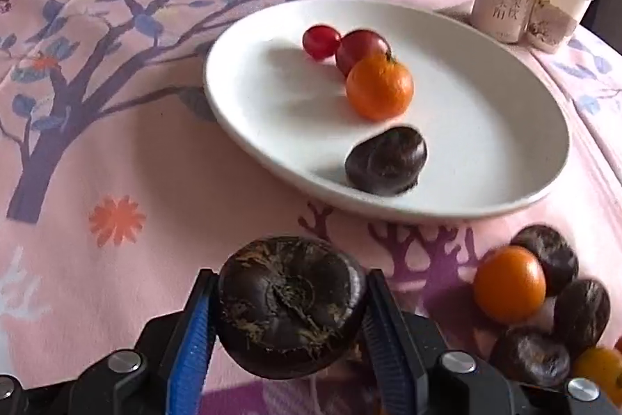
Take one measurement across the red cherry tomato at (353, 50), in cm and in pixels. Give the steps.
Real size ≈ 3.8 cm
Edges: (335, 60), (382, 37)
Apparent size = sqrt((382 - 335)^2 + (60 - 37)^2) = 52 px
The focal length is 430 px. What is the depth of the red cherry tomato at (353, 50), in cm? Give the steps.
Depth = focal length * real size / apparent size = 430 * 3.8 / 52 = 31.4 cm
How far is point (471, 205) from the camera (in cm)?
23.1
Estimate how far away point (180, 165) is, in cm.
24.7
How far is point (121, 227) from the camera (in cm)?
21.3
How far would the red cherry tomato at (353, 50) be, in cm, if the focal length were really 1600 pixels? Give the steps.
Depth = focal length * real size / apparent size = 1600 * 3.8 / 52 = 116.9 cm
